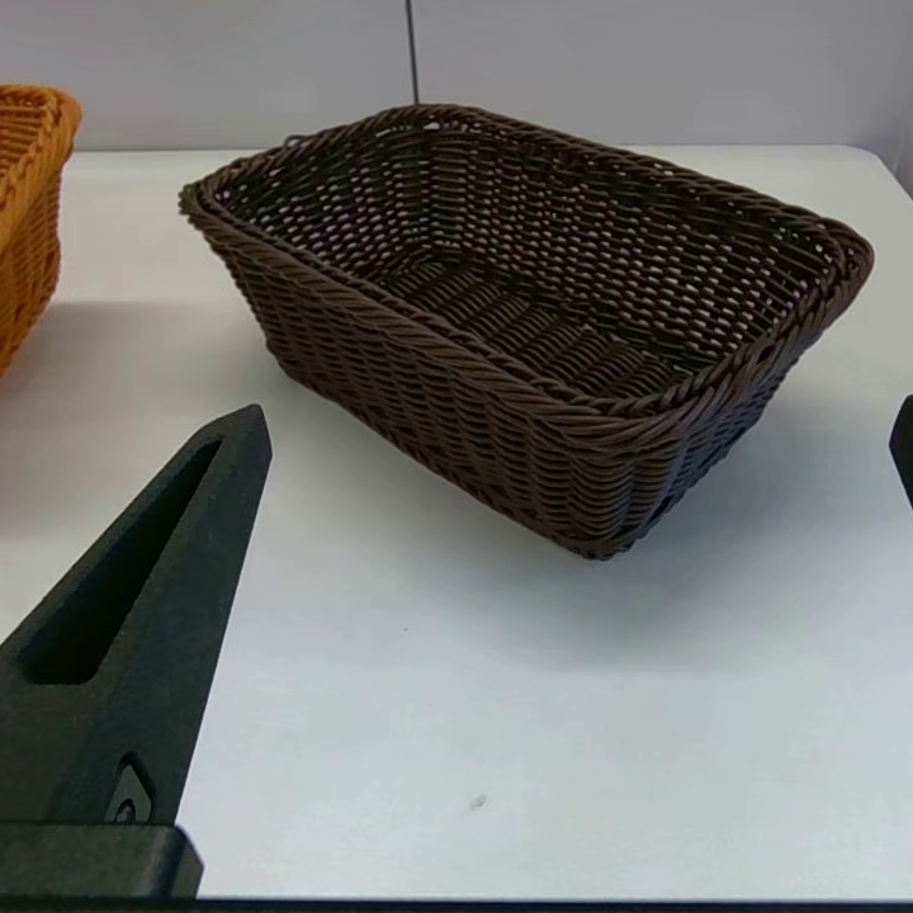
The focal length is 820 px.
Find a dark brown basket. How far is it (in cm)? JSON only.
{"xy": [556, 302], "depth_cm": 54.3}
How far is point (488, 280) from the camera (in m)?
0.569
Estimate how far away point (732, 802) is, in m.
0.306
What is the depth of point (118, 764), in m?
0.077
